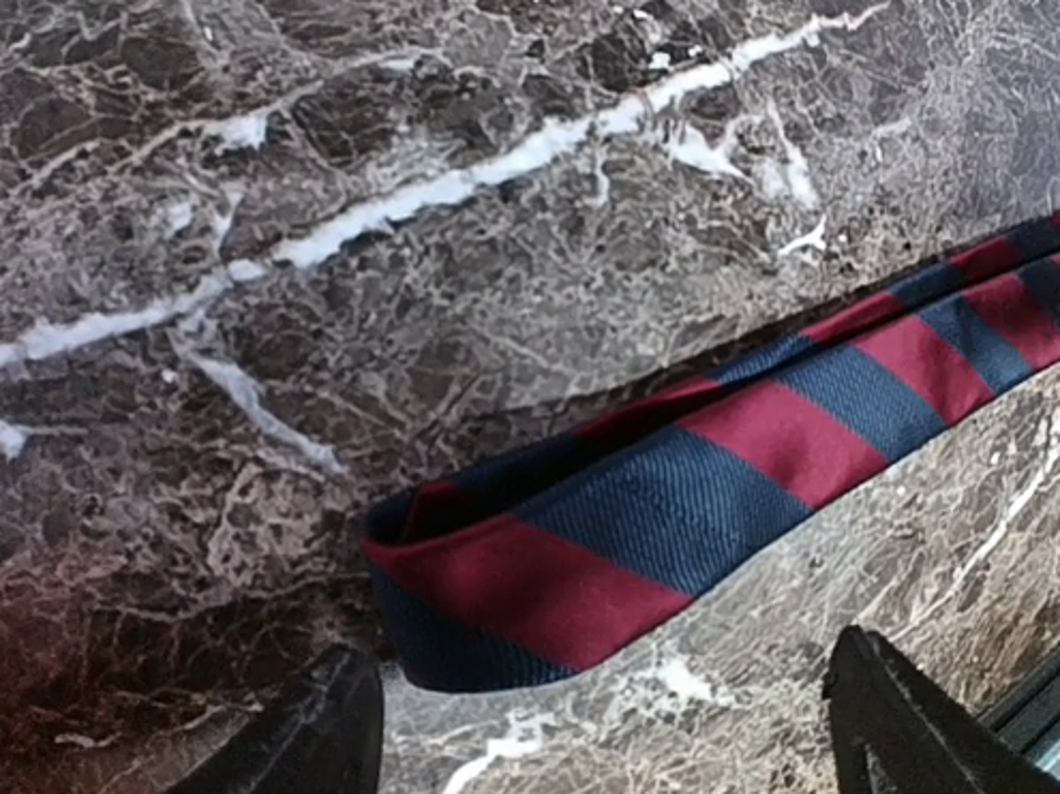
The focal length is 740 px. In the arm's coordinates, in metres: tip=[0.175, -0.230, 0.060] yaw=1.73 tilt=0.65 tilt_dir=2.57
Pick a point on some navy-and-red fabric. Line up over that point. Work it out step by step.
Navy-and-red fabric: at (534, 561)
Going straight down, the gripper lands at: (535, 618)
Gap right in the image ≈ 0.001 m
Gap up in the image ≈ 0.010 m
Image right, in the arm's axes = (cos(yaw), sin(yaw)) = (cos(1.73), sin(1.73)) = (-0.159, 0.987)
Image up, in the arm's axes = (-sin(yaw), cos(yaw)) = (-0.987, -0.159)
Move = gap right × image right + gap up × image up = 0.001 × (-0.159, 0.987) + 0.010 × (-0.987, -0.159) = (-0.010, -0.001) m
New position = tip + move = (0.175, -0.230) + (-0.010, -0.001) = (0.165, -0.231) m
Length of the move = √((-0.010)² + (-0.001)²) = 0.010 m
Already lined up (within 0.02 m)? 0.010 < 0.02, so yes
